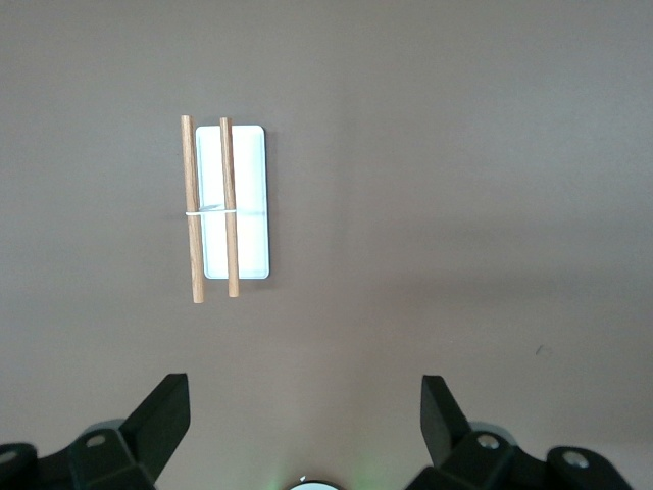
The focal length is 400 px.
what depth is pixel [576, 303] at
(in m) 0.634 m
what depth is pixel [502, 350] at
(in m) 0.653 m
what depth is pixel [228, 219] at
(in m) 0.535 m
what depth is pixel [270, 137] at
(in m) 0.613 m
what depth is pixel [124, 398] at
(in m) 0.699 m
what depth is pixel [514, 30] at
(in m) 0.572 m
